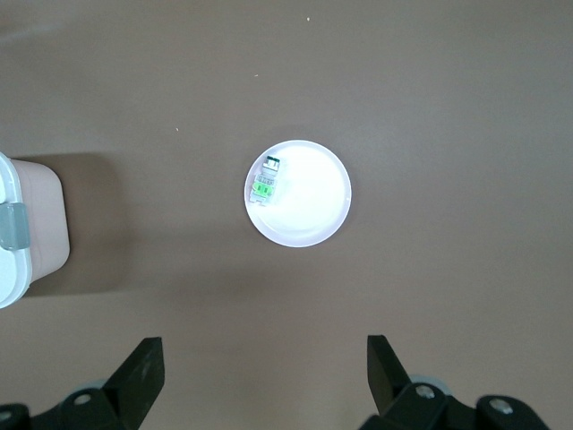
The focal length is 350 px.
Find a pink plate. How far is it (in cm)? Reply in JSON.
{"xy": [313, 202], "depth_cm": 61.3}
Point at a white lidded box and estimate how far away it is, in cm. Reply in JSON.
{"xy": [31, 225], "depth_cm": 51.2}
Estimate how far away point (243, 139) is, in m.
0.61
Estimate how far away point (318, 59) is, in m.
0.59
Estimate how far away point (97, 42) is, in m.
0.60
